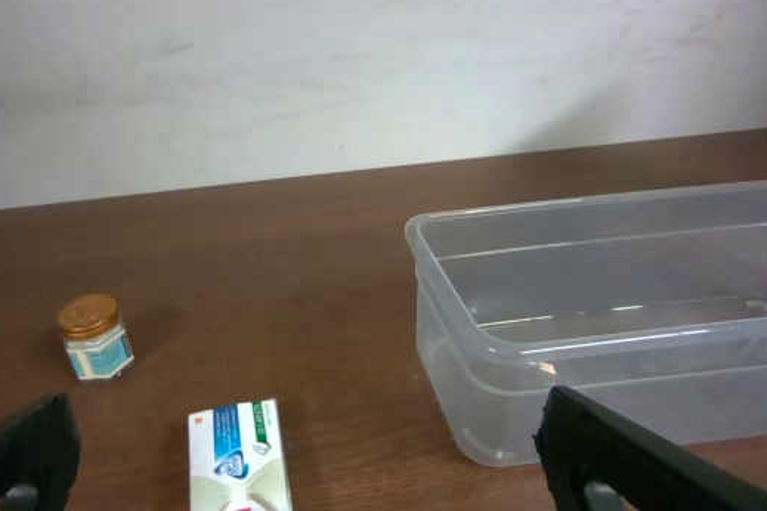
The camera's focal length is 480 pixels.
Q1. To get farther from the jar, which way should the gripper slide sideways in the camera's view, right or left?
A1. right

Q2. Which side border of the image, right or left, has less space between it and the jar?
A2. left

